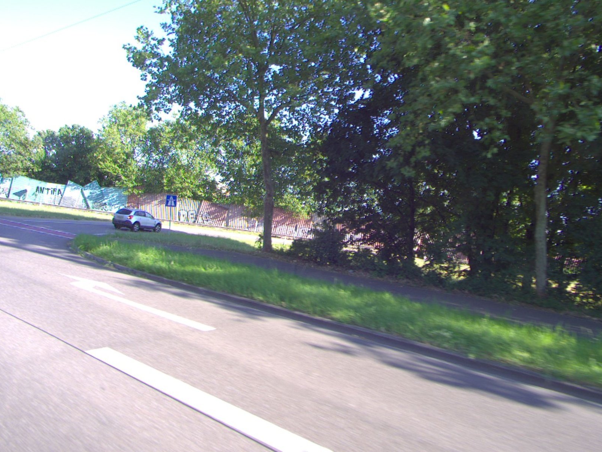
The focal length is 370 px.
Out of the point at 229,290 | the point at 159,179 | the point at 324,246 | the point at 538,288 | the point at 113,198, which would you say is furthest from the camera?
the point at 159,179

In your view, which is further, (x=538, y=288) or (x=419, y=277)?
(x=419, y=277)

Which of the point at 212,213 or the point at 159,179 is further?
the point at 159,179

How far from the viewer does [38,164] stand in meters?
66.3

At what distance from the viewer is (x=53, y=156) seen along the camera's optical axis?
219 feet

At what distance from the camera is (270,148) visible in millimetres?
18911

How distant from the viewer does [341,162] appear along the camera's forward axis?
15.7 m

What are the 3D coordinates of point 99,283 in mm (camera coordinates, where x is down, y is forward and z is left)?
(1157, 7935, 4198)

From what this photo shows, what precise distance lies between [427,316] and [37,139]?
7896 centimetres

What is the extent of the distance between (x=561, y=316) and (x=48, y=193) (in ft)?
244

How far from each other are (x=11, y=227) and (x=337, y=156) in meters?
17.8

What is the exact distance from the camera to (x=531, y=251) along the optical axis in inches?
476

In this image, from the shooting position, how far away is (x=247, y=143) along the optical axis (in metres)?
20.1

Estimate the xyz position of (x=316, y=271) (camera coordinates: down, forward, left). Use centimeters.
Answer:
(183, 1547, -67)

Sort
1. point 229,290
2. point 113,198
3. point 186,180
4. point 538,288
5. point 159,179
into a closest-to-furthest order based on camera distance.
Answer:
point 229,290
point 538,288
point 186,180
point 113,198
point 159,179

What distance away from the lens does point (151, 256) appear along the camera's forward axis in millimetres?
11338

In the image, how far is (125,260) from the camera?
10.5m

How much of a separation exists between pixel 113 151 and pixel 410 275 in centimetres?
5978

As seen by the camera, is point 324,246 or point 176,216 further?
point 176,216

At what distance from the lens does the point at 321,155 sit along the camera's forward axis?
2006cm

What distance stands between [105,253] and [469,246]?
12622 millimetres

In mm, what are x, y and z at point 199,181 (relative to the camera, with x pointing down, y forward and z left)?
(-7086, 62796, 16837)

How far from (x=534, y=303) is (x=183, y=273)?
1040 cm
